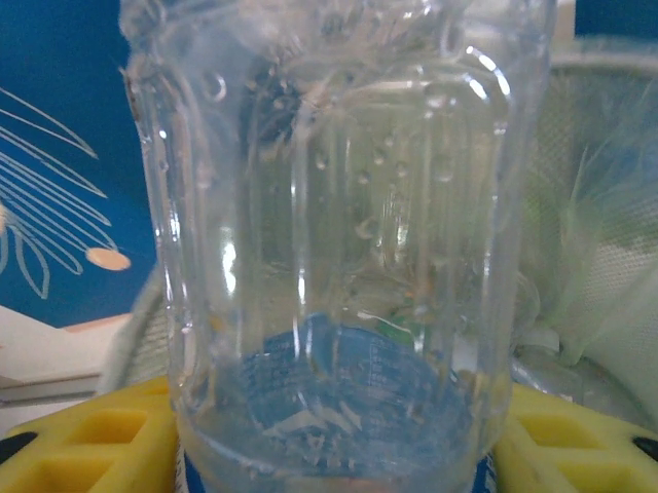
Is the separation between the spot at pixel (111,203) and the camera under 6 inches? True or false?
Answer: false
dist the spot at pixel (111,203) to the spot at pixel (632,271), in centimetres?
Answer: About 32 centimetres.
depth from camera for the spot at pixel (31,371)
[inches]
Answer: That's 24 inches.
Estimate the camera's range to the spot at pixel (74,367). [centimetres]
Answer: 59 centimetres, roughly.
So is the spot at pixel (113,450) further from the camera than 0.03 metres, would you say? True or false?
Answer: true
